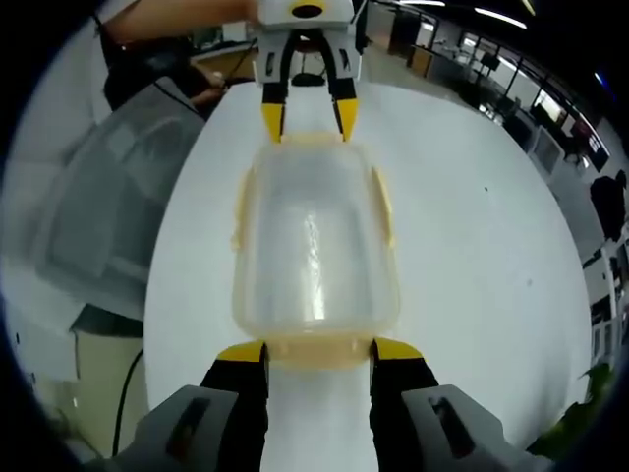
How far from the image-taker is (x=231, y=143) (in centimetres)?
32.9

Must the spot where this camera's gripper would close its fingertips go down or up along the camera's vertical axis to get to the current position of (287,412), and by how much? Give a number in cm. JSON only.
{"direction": "down", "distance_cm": 11.3}

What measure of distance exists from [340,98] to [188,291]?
0.261 metres

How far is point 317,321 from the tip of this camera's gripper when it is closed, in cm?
4.3

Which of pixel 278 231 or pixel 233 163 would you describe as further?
pixel 233 163

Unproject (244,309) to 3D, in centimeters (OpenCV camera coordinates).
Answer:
(-7.1, 6.7, 18.8)

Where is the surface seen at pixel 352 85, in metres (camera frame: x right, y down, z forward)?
(0.033, -0.148, 0.155)

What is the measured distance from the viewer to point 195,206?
10.20 inches

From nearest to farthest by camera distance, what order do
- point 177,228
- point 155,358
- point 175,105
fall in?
point 155,358 → point 177,228 → point 175,105

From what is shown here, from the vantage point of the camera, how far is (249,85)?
487 mm

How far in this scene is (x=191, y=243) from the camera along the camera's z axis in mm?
232

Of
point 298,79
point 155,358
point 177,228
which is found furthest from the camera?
point 298,79

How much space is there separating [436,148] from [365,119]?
0.169 meters

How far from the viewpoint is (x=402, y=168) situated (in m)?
0.317

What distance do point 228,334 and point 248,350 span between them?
12.2 centimetres

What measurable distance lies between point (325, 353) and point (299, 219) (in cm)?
14.2

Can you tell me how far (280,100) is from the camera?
16.3 cm

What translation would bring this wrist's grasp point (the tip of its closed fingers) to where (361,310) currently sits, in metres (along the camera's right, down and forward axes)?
(0.028, 0.007, 0.049)

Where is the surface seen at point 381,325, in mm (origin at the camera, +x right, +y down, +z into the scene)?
(63, 83, 185)

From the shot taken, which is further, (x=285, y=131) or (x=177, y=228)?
(x=285, y=131)

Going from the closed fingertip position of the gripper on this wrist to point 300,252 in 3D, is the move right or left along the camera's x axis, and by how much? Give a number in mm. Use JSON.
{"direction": "left", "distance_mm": 27}

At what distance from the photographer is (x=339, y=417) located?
0.497 ft

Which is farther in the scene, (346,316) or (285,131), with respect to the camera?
(285,131)

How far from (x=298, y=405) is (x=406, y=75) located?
4.809m

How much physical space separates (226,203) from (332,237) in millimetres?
158

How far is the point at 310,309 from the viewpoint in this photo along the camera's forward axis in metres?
0.173

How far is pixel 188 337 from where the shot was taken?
0.585 ft
